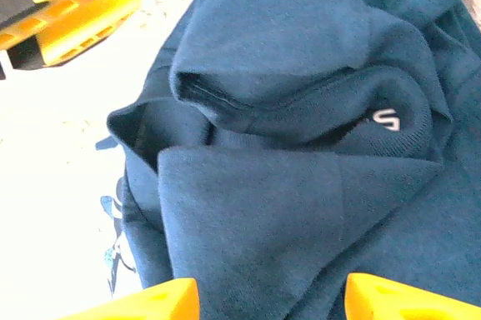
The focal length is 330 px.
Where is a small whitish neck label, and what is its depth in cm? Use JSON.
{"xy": [385, 119], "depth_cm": 14.7}
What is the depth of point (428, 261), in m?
0.14
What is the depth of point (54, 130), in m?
0.38
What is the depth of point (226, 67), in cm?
13.4
